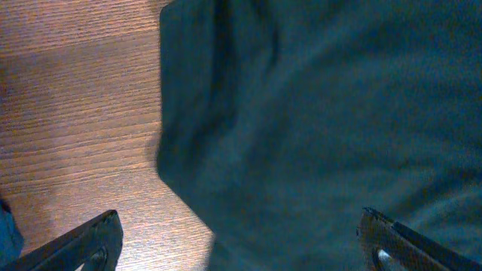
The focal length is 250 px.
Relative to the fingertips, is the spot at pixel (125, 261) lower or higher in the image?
Lower.

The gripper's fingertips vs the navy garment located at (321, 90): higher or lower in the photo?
Lower.

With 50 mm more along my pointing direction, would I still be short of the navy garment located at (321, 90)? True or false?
True.

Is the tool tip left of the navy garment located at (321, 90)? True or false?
True.

